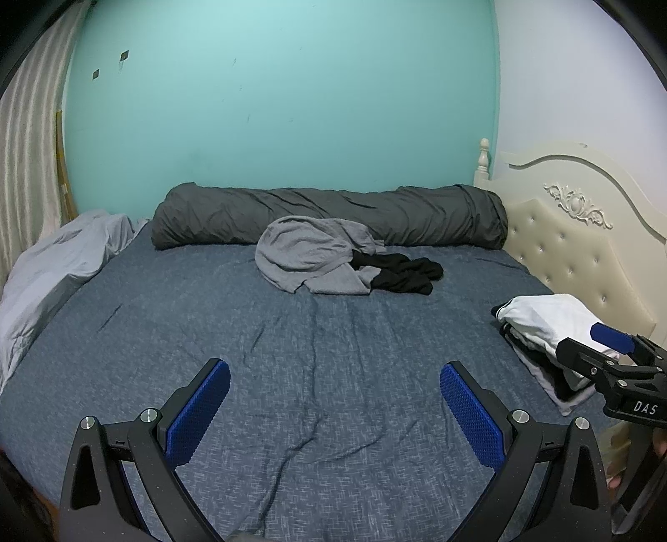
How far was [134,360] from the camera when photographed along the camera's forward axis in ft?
1.587

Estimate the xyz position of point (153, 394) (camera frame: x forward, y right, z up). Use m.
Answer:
(0.421, -0.394, -0.237)

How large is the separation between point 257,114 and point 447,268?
1.136 meters

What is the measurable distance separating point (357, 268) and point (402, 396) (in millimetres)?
502

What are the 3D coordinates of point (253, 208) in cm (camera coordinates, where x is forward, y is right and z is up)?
(104.2, -35.0, 33.1)

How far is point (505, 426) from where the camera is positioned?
2.39 inches

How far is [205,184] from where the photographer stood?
1164 millimetres

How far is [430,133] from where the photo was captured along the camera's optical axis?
3.671 feet

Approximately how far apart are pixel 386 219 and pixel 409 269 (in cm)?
30.1

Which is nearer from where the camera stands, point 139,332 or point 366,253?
point 139,332

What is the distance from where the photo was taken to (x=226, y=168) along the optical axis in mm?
1139

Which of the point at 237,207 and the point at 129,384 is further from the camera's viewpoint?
the point at 237,207

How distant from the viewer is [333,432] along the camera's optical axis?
42.6 cm

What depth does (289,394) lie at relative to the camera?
487mm

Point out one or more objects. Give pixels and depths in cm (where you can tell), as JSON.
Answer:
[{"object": "bed", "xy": [292, 375], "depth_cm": 52.8}, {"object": "headboard", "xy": [584, 234]}, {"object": "rolled dark duvet", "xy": [329, 215], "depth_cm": 108.0}]

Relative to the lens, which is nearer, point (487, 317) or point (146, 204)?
point (487, 317)

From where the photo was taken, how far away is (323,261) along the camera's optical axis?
869 mm

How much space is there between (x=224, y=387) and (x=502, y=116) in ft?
5.476
